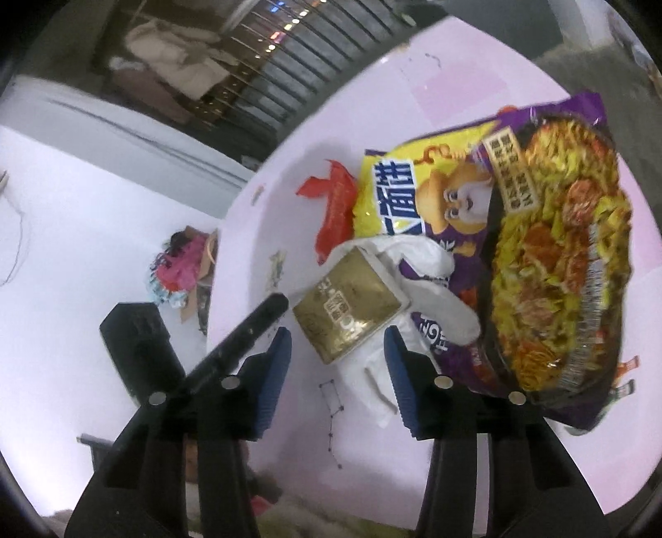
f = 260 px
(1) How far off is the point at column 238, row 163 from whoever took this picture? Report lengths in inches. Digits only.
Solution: 49.0
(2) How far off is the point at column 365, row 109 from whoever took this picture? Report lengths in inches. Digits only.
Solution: 11.2
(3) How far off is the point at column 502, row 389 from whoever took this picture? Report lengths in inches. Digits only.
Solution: 3.1
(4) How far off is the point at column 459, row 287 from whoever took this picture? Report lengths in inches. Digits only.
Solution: 4.7
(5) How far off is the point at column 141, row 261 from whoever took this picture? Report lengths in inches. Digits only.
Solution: 49.4
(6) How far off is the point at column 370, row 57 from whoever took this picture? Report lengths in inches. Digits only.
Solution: 56.5
